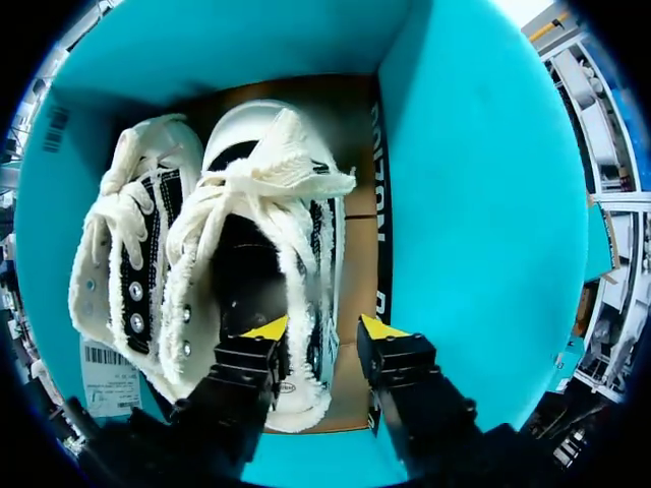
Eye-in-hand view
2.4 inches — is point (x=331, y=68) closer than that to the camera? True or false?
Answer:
False
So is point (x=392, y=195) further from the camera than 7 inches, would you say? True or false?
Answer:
False
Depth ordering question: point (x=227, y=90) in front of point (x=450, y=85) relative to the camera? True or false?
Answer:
False
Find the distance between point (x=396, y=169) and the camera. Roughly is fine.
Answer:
Somewhere near 5 inches.
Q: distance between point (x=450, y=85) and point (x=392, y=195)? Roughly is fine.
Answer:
It's about 3 inches.
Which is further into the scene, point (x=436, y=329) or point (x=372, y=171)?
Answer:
Point (x=372, y=171) is farther.
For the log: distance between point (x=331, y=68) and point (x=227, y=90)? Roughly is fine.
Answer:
4 inches or so.
